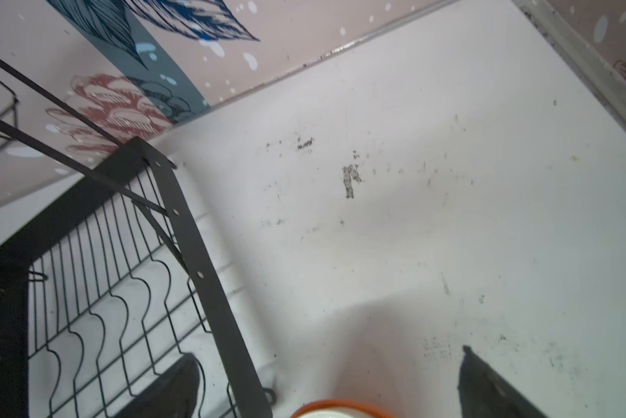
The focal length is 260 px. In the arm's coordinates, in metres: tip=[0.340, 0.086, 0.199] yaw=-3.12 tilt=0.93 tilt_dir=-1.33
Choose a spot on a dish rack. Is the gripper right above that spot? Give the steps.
Dish rack: pixel (111, 350)
Where the gripper would land: (380, 352)
Error right in the picture ≈ -0.328 m
Error up in the picture ≈ 0.003 m
Picture right, in the arm's axes = (cos(yaw), sin(yaw)) = (cos(-3.12), sin(-3.12)) = (-1.000, -0.022)
Picture up, in the arm's axes = (-sin(yaw), cos(yaw)) = (0.022, -1.000)
Move = error right * picture right + error up * picture up = -0.328 * (-1.000, -0.022) + 0.003 * (0.022, -1.000) = (0.328, 0.004) m
Target = tip + move = (0.340, 0.086) + (0.328, 0.004) = (0.668, 0.090) m
Length of the move = sqrt(0.328^2 + 0.004^2) = 0.328 m
Lined up (within 0.02 m)? 0.328 >= 0.02, so no
